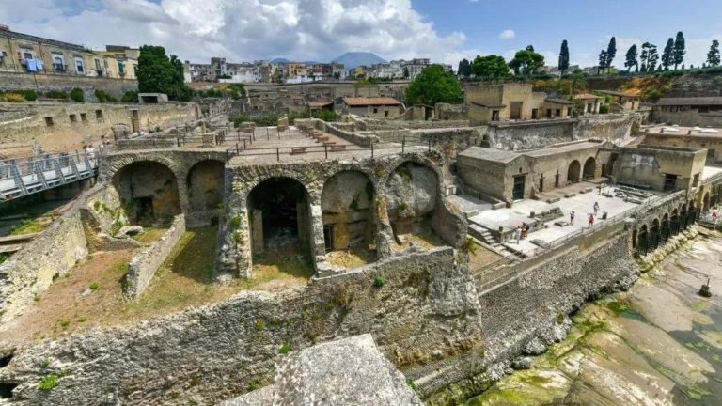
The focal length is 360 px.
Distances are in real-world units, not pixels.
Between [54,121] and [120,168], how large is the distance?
12.9 metres

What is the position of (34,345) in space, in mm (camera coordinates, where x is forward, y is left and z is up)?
(9758, 8944, -3899)

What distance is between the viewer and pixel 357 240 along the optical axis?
16766 millimetres

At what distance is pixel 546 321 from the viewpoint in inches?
740

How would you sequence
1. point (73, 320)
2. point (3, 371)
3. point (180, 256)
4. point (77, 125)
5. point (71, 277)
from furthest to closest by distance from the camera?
1. point (77, 125)
2. point (180, 256)
3. point (71, 277)
4. point (73, 320)
5. point (3, 371)

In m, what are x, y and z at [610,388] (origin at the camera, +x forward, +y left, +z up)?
(15.34, -10.75, -7.99)

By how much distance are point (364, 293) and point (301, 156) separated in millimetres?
7105

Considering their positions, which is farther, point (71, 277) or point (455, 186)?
point (455, 186)

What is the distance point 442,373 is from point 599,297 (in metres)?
13.3

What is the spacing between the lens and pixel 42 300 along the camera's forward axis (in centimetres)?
1187

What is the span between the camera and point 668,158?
30.2m

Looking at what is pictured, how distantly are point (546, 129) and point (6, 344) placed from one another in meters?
44.8

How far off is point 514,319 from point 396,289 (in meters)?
7.61

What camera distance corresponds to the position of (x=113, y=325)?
1062cm

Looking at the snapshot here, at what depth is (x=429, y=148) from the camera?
16.8 metres

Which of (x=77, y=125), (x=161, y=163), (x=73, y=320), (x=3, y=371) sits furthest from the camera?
(x=77, y=125)

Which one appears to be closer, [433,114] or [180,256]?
[180,256]

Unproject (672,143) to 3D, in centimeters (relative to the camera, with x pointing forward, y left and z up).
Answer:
(3984, -3484, 667)

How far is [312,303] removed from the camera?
41.2 feet

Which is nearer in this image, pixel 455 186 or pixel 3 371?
pixel 3 371

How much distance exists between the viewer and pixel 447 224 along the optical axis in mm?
16562

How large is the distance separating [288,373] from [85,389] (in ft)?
28.1

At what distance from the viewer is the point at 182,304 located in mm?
11930
